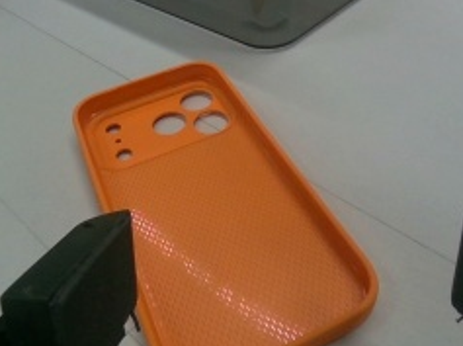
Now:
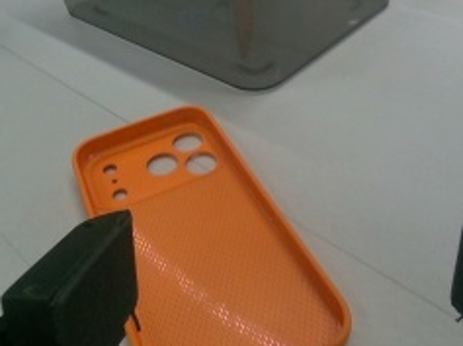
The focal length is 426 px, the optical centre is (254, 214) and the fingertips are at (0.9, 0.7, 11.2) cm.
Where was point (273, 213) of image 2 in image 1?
[290, 173]
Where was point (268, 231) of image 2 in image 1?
[284, 193]
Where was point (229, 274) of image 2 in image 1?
[242, 238]
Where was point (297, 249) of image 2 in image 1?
[318, 211]
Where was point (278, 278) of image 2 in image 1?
[296, 242]
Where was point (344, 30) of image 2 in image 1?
out of view
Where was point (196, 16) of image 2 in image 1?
out of view
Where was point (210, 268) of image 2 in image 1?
[221, 232]
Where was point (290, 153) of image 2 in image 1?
[306, 112]
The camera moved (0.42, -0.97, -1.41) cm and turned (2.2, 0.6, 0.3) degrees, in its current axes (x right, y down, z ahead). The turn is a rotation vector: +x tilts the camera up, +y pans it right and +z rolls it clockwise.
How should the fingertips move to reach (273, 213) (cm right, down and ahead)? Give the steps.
In image 1: (290, 173)
Lens distortion: small
With the camera's turn undone = (290, 173) rotated by (-2.2, -0.6, -0.3) degrees = (285, 189)
Shift in y = 189 − 213 = -24 px
Pixels from centre = 189 − 214 = -25 px
Depth = (focal length × move down − pixels from centre × move ahead) / shift = (426 × (-0.97) − (-25) × (-1.41)) / (-24) = (-413.22 − 35.25) / (-24) = -448.47 / (-24) = 18.7 cm
Right of the camera = (x − centre x) × depth / focal length = (273 − 254) × 18.7 / 426 = 0.8 cm
Down from the camera = (y − centre y) × depth / focal length = (213 − 214) × 18.7 / 426 = 0.0 cm
From the fingertips = (right, down, depth) − fingertips = (0.8, 0.0, 18.7) − (0.9, 0.7, 11.2) = (-0.1, -0.7, 7.5) cm
Between the fingers? no
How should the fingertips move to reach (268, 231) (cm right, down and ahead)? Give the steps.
In image 1: (284, 193)
Lens distortion: small
With the camera's turn undone = (284, 193) rotated by (-2.2, -0.6, -0.3) degrees = (279, 209)
Shift in y = 209 − 231 = -22 px
Pixels from centre = 209 − 214 = -5 px
Depth = (focal length × move down − pixels from centre × move ahead) / shift = (426 × (-0.97) − (-5) × (-1.41)) / (-22) = (-413.22 − 7.05) / (-22) = -420.27 / (-22) = 19.1 cm
Right of the camera = (x − centre x) × depth / focal length = (268 − 254) × 19.1 / 426 = 0.6 cm
Down from the camera = (y − centre y) × depth / focal length = (231 − 214) × 19.1 / 426 = 0.8 cm
From the fingertips = (right, down, depth) − fingertips = (0.6, 0.8, 19.1) − (0.9, 0.7, 11.2) = (-0.3, 0.1, 7.9) cm
Between the fingers? no
